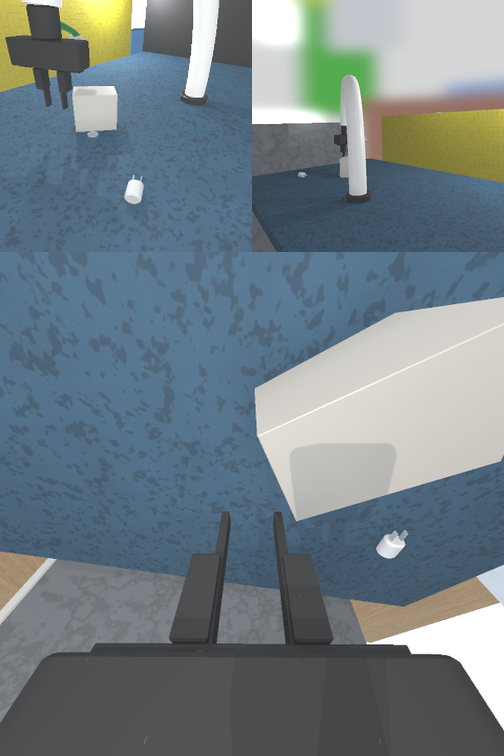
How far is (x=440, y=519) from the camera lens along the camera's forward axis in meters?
0.241

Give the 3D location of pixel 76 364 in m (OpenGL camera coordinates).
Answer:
(-0.124, 0.099, -0.131)

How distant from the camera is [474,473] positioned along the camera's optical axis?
19.3 cm

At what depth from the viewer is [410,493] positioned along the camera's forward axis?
0.693 feet

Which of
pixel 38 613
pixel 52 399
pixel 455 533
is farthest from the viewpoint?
pixel 38 613

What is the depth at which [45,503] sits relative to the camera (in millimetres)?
221

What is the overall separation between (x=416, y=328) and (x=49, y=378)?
228 millimetres

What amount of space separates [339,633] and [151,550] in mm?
558

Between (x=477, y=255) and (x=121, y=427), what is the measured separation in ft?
0.824

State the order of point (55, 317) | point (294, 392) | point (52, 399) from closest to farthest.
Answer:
point (294, 392) < point (55, 317) < point (52, 399)

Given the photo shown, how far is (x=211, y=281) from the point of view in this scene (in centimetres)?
10.6

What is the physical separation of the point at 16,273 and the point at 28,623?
1.764ft

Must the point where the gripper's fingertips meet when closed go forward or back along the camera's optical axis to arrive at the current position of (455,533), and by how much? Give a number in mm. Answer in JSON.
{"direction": "forward", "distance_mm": 122}

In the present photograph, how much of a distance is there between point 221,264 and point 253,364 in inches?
1.87

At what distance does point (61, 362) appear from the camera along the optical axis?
13.1 cm

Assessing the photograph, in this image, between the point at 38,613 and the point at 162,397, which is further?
the point at 38,613

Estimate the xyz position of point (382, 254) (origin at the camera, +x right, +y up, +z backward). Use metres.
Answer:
(0.070, 0.134, -0.100)

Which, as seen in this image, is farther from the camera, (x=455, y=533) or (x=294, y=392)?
(x=455, y=533)

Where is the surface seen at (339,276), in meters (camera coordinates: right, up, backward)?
(0.049, 0.128, -0.105)

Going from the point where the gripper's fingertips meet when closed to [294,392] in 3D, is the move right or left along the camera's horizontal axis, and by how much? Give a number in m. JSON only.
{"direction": "right", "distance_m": 0.021}

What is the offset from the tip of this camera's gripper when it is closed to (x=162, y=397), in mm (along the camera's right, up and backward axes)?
(-70, 93, -7)

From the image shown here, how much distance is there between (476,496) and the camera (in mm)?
215

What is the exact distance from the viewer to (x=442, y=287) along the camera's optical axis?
107 mm

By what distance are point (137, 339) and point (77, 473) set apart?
14.7 cm

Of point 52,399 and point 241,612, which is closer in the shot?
point 52,399

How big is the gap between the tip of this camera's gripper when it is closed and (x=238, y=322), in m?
0.127

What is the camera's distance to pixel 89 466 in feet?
0.615
